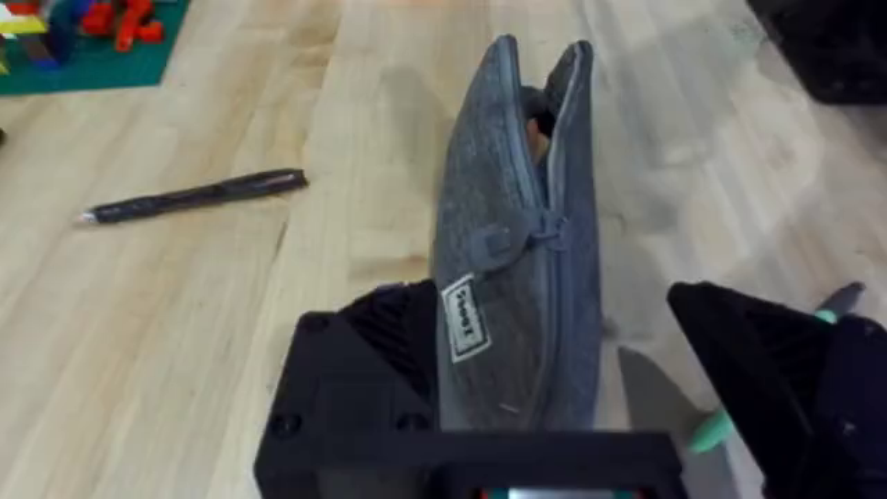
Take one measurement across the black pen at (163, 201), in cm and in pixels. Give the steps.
Real span ≈ 13.5 cm
Edge pixels: (81, 216), (304, 177)
Apparent span = sqrt((304 - 81)^2 + (216 - 177)^2) = 226 px
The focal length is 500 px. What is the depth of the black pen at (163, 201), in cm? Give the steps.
Depth = focal length * real span / apparent span = 500 * 13.5 / 226 = 29.9 cm
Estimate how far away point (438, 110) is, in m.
0.381
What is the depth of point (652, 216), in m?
0.318
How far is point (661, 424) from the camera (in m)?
0.240
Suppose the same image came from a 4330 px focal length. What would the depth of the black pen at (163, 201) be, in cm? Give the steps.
Depth = focal length * real span / apparent span = 4330 * 13.5 / 226 = 258.7 cm
